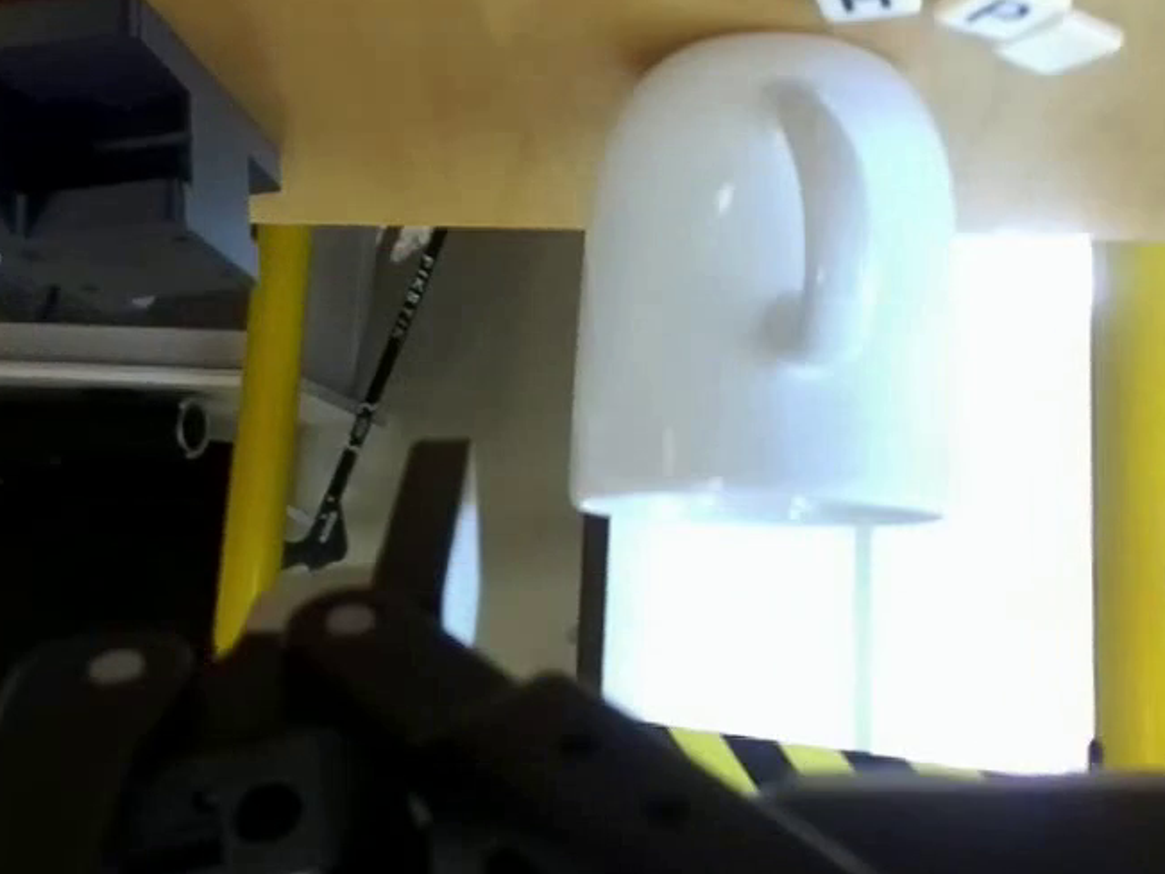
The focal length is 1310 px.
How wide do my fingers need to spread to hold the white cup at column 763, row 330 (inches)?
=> About 3.0 inches.
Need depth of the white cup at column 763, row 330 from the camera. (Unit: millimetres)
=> Depth: 250 millimetres.
